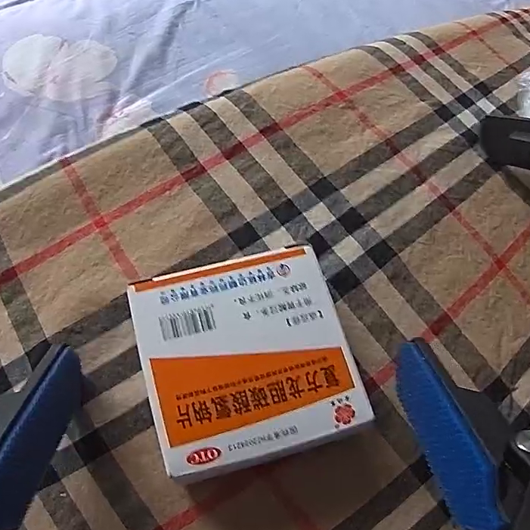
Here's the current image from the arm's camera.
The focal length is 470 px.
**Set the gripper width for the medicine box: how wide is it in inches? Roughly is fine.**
2 inches

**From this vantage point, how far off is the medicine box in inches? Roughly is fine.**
4 inches

